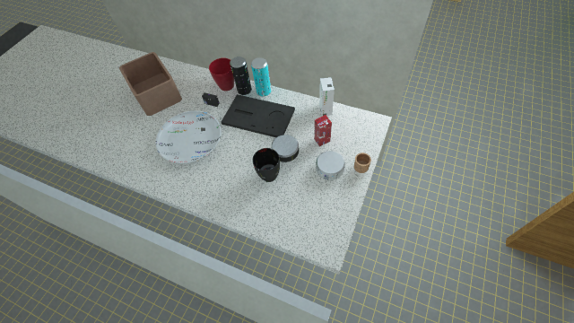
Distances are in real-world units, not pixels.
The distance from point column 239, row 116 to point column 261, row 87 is 12.6 cm.
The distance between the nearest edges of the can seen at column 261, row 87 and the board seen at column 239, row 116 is 2.2 cm.
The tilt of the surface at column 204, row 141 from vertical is 90°.
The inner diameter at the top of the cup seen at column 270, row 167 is 7.4 cm.
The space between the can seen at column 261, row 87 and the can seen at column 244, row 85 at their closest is 1.8 cm.
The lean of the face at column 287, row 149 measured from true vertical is 89°.
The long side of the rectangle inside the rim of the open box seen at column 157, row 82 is 17.0 cm.
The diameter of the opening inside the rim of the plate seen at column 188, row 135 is 20.6 cm.
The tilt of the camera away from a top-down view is 33°.
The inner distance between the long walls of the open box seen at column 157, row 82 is 12.1 cm.
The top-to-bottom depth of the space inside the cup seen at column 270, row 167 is 8.4 cm.
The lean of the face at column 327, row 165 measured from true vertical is 90°.
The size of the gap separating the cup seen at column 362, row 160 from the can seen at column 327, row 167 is 2.8 cm.
